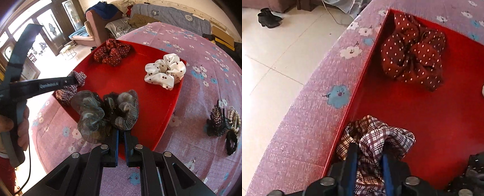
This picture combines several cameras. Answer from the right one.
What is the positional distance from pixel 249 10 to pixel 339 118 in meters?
2.262

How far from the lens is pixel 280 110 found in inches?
39.85

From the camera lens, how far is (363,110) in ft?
0.547

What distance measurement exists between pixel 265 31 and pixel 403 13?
1.622m

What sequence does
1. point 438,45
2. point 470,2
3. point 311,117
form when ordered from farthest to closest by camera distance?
point 470,2
point 438,45
point 311,117

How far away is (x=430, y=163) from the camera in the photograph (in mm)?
149

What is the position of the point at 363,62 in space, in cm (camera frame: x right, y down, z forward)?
(0.0, -4.2, 20.0)

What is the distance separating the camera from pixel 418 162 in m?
0.149

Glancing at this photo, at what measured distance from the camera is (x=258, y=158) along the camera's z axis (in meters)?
0.865

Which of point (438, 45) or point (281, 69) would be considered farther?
point (281, 69)

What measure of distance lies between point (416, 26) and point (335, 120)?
0.446ft

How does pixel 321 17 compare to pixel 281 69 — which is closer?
pixel 281 69

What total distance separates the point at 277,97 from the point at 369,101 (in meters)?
1.054

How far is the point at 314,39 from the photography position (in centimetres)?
128.3

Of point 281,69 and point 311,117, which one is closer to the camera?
point 311,117

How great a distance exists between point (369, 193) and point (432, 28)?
196 mm

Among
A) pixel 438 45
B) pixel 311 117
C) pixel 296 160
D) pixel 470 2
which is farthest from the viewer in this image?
pixel 470 2

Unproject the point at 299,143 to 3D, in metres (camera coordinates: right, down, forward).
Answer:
(-0.062, 0.044, 0.157)

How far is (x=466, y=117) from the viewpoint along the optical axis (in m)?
0.171

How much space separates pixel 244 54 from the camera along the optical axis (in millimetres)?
1250

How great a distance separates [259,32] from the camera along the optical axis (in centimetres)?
137.1

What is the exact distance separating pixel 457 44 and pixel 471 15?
167mm

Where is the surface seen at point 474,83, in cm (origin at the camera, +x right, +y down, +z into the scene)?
(14.6, -2.0, 19.3)
